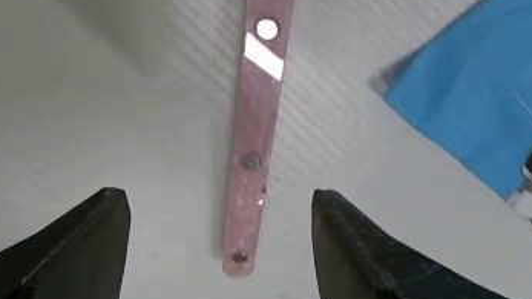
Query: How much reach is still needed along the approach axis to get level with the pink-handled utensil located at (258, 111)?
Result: Approx. 3.3 cm.
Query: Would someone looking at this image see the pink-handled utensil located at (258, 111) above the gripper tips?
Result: Yes.
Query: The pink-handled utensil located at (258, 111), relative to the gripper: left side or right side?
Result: Right.
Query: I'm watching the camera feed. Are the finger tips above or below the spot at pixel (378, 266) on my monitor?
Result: Above.
